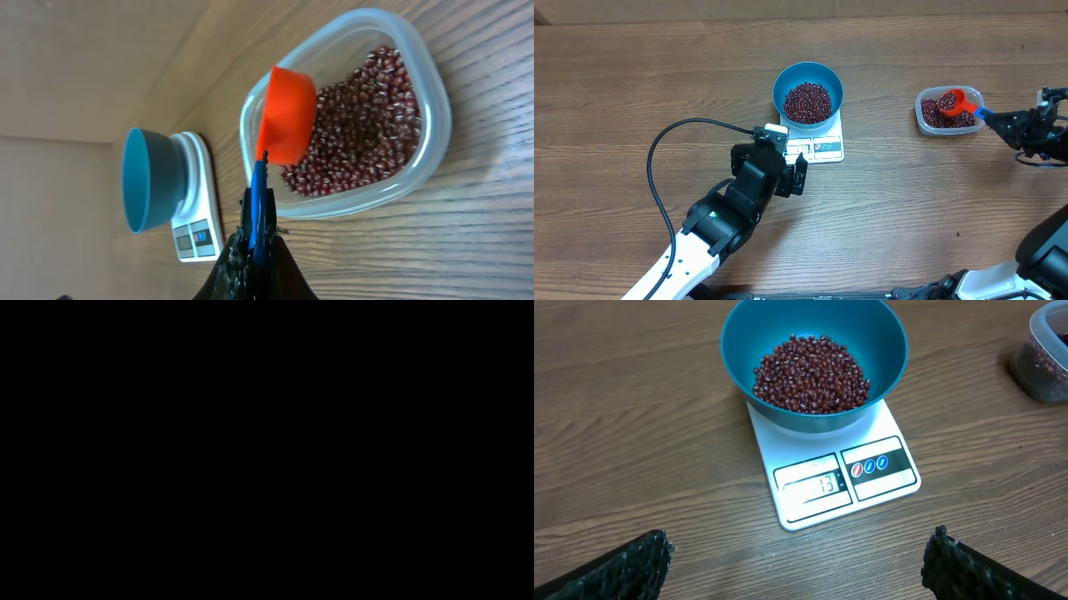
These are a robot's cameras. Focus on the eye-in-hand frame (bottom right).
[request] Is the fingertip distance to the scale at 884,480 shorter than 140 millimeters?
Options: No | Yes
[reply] No
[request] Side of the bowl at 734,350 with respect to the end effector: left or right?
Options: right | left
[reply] left
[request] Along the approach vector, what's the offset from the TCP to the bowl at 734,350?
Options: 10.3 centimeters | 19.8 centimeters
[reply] 19.8 centimeters
